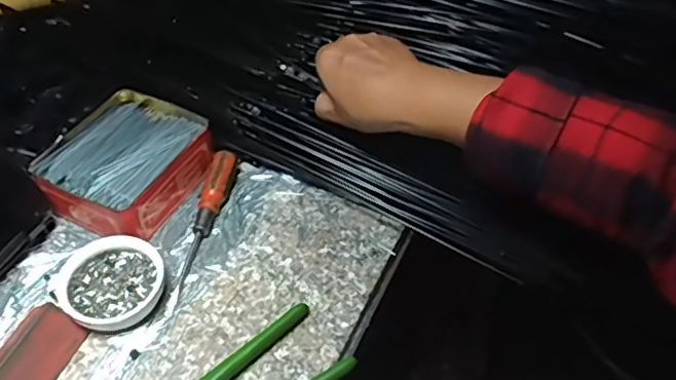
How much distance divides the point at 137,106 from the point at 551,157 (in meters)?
0.364

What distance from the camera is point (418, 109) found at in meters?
0.438

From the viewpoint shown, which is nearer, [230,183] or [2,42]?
[230,183]

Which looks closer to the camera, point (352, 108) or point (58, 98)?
point (352, 108)

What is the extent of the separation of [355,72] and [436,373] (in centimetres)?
65.2

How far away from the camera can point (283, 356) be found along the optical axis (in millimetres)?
432

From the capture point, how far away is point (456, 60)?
56.0cm

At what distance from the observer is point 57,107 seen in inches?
21.75

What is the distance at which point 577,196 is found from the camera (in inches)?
15.69

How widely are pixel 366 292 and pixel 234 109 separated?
21.1cm

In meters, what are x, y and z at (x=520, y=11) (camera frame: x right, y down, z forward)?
(0.161, -0.157, 0.538)

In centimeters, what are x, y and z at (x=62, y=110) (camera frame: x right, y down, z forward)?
(-25.0, -7.2, 55.3)

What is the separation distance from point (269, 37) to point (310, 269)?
0.235 m

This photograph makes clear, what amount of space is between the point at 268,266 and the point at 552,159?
229mm

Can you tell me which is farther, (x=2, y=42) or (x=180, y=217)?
(x=2, y=42)

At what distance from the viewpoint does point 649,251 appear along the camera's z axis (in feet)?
1.262

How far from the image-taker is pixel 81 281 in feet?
1.486

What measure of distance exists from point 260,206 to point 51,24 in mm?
304

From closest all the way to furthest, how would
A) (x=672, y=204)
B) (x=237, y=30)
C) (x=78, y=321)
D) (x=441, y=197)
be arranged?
1. (x=672, y=204)
2. (x=78, y=321)
3. (x=441, y=197)
4. (x=237, y=30)

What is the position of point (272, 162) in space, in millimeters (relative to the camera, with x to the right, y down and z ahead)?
(-58, -24, 544)

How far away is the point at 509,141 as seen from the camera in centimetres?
40.1

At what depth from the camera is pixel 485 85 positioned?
16.82 inches

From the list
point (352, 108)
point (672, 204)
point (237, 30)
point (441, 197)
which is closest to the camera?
point (672, 204)
